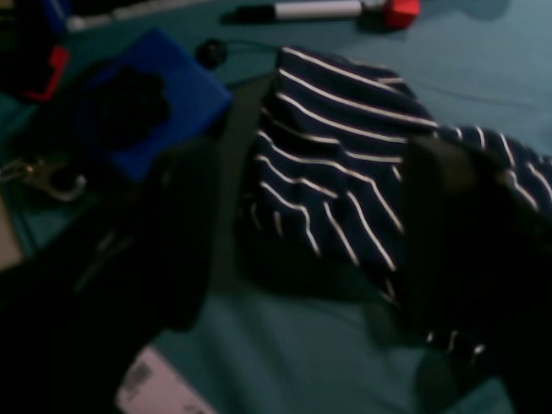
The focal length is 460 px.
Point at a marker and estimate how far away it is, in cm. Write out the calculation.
Position in the image: (347, 8)
Endpoints: (233, 15), (362, 7)
Size in the image = sqrt((362 - 233)^2 + (15 - 7)^2) = 129 px
Real size ≈ 13.7 cm
Distance = focal length * real size / size in the image = 460 * 13.7 / 129 = 48.9 cm
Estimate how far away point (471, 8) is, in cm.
53.5
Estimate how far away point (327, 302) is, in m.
0.42
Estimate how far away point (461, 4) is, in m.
0.53
